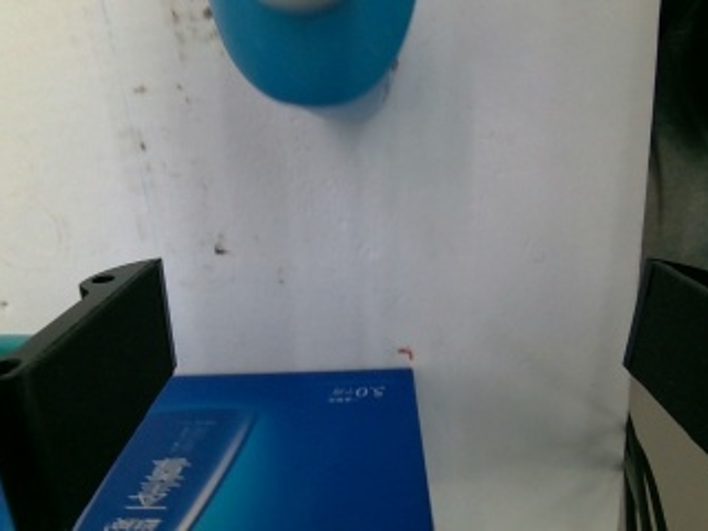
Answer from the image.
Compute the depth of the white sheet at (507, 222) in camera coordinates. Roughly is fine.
roughly 0.29 m

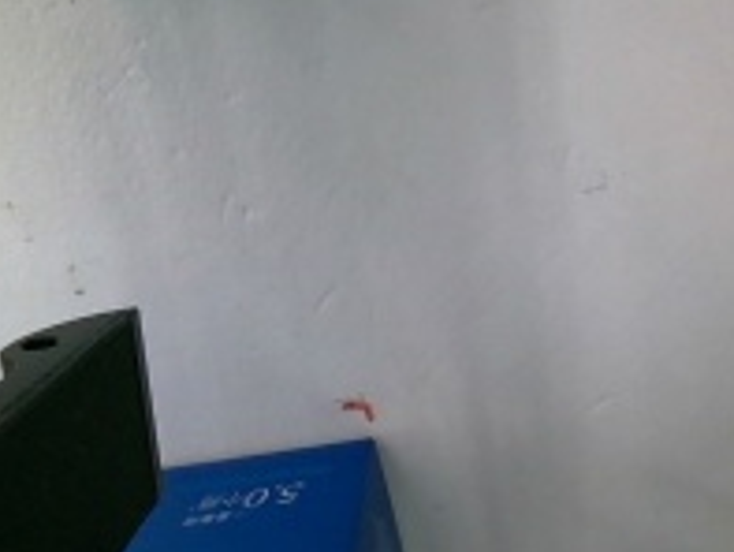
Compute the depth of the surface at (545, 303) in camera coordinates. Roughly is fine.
roughly 0.25 m

